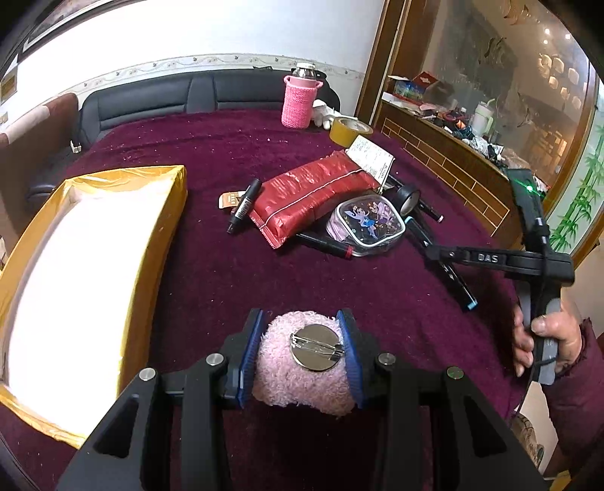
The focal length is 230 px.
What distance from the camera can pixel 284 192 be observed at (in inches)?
10.19

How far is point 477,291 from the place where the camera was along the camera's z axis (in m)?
0.27

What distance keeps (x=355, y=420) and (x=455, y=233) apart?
1.189 feet

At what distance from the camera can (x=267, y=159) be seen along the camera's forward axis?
0.40m

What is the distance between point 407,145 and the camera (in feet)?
3.69

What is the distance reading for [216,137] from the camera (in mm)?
446

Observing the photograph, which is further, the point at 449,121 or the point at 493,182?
the point at 449,121

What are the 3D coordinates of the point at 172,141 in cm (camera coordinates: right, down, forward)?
(-28.5, -25.0, 41.2)

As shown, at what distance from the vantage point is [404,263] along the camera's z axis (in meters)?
0.28

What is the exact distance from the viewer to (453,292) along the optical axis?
0.26 metres

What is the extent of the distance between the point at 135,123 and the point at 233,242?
0.64 m

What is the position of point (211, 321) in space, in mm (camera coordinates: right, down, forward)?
(-76, 57, 181)

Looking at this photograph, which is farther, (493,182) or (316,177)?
(493,182)

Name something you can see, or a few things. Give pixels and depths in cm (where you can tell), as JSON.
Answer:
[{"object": "maroon tablecloth", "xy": [227, 272], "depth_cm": 21.8}, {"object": "fluffy pink brooch", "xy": [302, 374], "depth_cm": 8.5}, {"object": "black sofa", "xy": [151, 102], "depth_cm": 97.9}, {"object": "gold box", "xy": [76, 272]}, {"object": "red pouch", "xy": [310, 196], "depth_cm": 25.6}]

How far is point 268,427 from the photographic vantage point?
13.3cm

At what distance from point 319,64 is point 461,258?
6.207ft

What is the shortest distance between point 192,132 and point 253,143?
6.53 inches

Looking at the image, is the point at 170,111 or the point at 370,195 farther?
the point at 170,111
